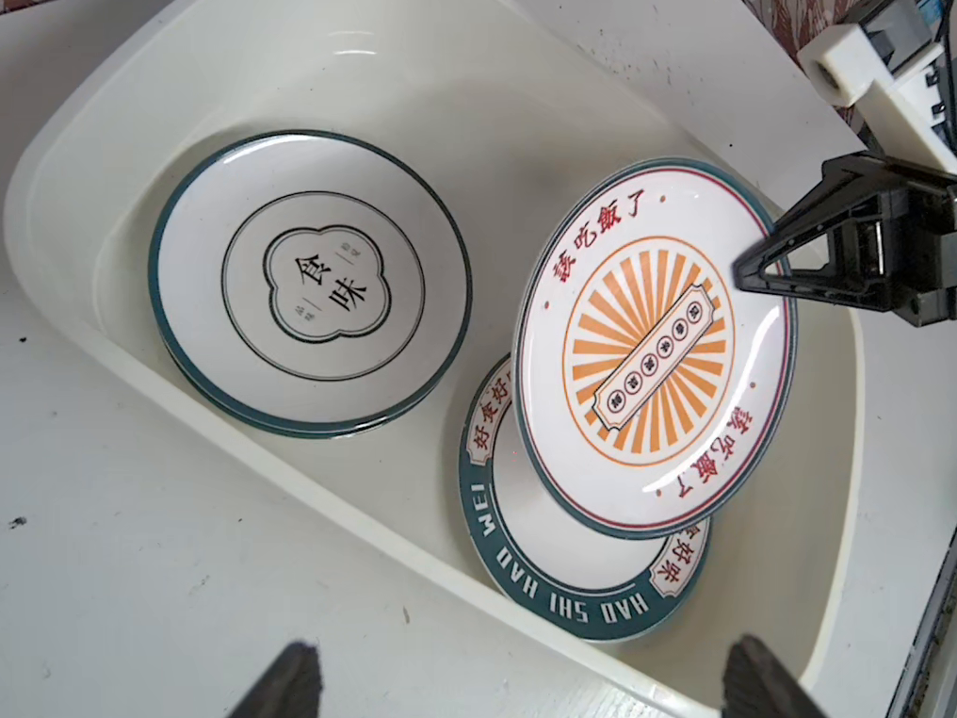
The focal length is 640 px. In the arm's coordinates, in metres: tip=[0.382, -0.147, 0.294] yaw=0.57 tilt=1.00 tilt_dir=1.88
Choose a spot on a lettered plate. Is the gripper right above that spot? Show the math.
Lettered plate: pixel (308, 255)
Going straight down, the gripper lands at: (313, 668)
Offset right in the image: about -0.033 m
Offset up in the image: about 0.206 m
Image right, in the arm's axes = (cos(yaw), sin(yaw)) = (cos(0.57), sin(0.57)) = (0.842, 0.540)
Image up, in the arm's axes = (-sin(yaw), cos(yaw)) = (-0.540, 0.842)
Move = offset right * image right + offset up * image up = -0.033 * (0.842, 0.540) + 0.206 * (-0.540, 0.842) = (-0.139, 0.156) m
New position = tip + move = (0.382, -0.147) + (-0.139, 0.156) = (0.243, 0.009) m
Length of the move = sqrt((-0.139)^2 + 0.156^2) = 0.209 m
Lined up (within 0.02 m)? 0.209 >= 0.02, so no
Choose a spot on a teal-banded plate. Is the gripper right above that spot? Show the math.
Teal-banded plate: pixel (603, 585)
Going straight down, the gripper lands at: (313, 668)
Offset right in the image: about 0.163 m
Offset up in the image: about 0.039 m
Image right, in the arm's axes = (cos(yaw), sin(yaw)) = (cos(0.57), sin(0.57)) = (0.842, 0.540)
Image up, in the arm's axes = (-sin(yaw), cos(yaw)) = (-0.540, 0.842)
Move = offset right * image right + offset up * image up = 0.163 * (0.842, 0.540) + 0.039 * (-0.540, 0.842) = (0.116, 0.121) m
New position = tip + move = (0.382, -0.147) + (0.116, 0.121) = (0.498, -0.026) m
Length of the move = sqrt(0.116^2 + 0.121^2) = 0.168 m
Lined up (within 0.02 m)? 0.168 >= 0.02, so no
